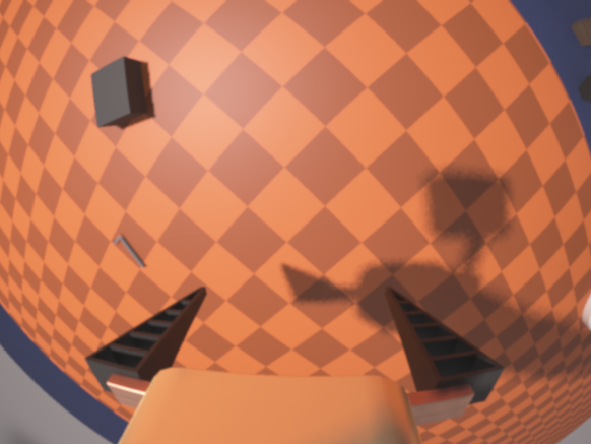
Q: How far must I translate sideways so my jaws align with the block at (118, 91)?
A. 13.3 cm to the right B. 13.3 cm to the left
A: B
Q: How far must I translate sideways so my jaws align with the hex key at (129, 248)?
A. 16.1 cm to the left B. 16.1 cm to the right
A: A
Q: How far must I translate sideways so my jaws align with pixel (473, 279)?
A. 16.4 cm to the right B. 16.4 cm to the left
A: A
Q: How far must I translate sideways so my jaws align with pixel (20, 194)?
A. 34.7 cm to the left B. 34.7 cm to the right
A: A
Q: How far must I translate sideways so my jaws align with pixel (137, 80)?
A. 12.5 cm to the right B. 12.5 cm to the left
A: B
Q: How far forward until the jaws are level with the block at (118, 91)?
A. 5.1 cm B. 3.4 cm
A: A
